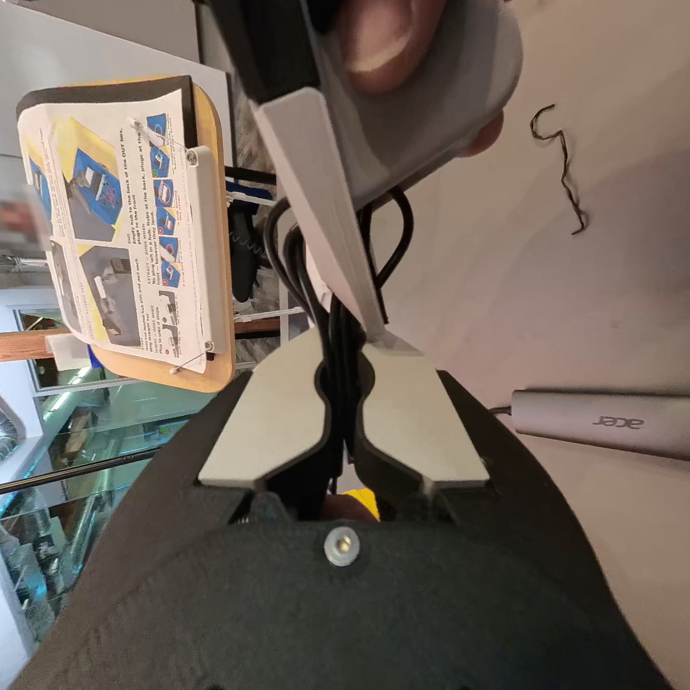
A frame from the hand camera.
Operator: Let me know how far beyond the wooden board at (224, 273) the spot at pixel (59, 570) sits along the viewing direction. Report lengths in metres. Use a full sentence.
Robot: Along the optical axis, the spot at pixel (59, 570) is offset behind the wooden board at (224, 273) by 3.57 meters.
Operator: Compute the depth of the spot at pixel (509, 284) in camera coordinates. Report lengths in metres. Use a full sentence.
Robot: The z-distance from the camera to the spot at pixel (509, 284) is 0.20 meters.
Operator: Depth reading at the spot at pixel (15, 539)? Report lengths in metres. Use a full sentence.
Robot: The spot at pixel (15, 539) appears at a camera distance of 3.11 meters.
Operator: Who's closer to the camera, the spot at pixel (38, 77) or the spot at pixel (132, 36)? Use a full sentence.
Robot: For the spot at pixel (38, 77) versus the spot at pixel (132, 36), closer to the camera is the spot at pixel (38, 77).
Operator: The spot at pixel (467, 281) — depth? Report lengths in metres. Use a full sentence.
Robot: Relative to the camera, the spot at pixel (467, 281) sits at a depth of 0.23 meters.
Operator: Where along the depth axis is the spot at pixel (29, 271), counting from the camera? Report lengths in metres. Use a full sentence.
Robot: The range from the camera to the spot at pixel (29, 271) is 3.27 meters.
